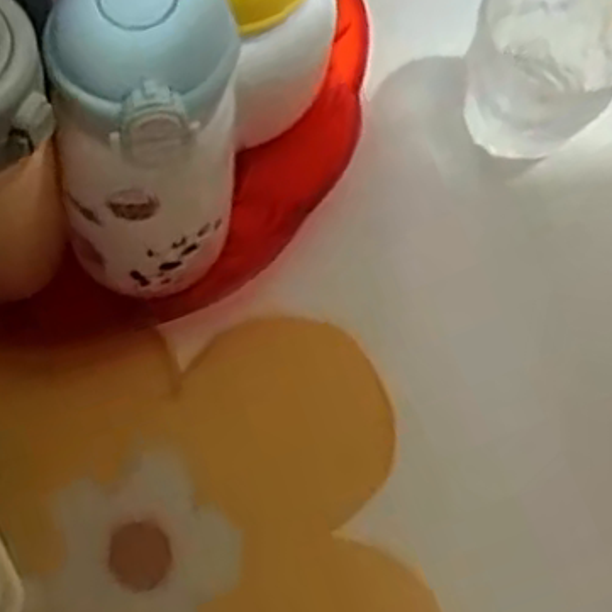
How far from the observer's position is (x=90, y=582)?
0.46 m

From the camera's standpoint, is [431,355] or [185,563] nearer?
[185,563]

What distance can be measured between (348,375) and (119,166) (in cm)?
18.8

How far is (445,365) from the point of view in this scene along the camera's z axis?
0.53 metres

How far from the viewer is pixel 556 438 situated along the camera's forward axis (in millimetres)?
513

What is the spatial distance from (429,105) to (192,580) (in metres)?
0.29

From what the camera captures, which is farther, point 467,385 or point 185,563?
point 467,385

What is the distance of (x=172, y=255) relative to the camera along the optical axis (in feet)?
1.50

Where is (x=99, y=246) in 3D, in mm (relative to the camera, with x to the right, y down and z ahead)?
(-95, -27, 457)

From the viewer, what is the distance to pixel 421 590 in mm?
486

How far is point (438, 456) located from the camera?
1.673ft

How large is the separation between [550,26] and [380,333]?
0.615ft

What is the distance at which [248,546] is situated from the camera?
19.07 inches

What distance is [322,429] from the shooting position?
51.0 centimetres

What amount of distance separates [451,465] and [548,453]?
0.05 m

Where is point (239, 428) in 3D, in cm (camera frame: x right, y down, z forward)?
(-3.3, 5.9, 50.4)

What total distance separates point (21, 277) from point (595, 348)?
0.29 metres

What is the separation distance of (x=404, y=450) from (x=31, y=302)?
0.20 metres

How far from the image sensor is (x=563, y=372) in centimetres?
52.5

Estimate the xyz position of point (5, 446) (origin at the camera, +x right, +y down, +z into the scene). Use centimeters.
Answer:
(-14.3, 6.7, 47.9)
